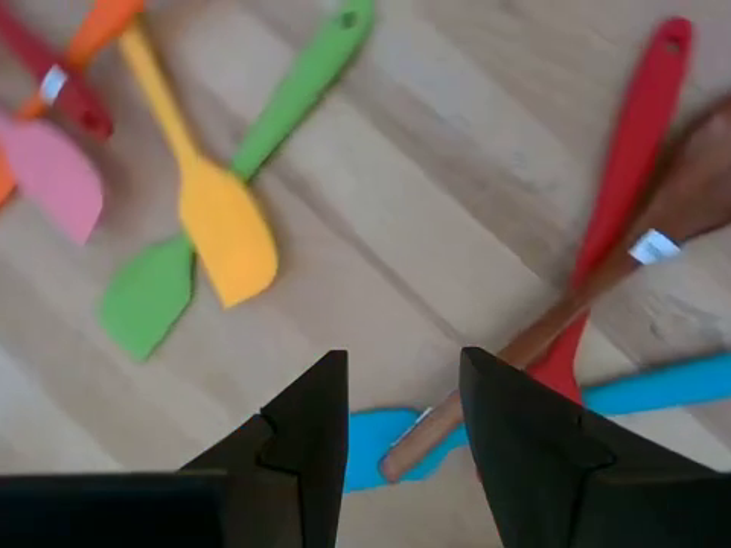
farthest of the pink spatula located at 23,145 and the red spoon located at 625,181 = the pink spatula
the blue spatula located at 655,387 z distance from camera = 8 inches
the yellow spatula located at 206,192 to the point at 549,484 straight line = 8 inches
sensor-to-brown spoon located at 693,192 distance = 7 inches
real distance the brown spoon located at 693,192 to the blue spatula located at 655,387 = 3 inches
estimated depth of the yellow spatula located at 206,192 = 9 inches
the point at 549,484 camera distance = 3 inches
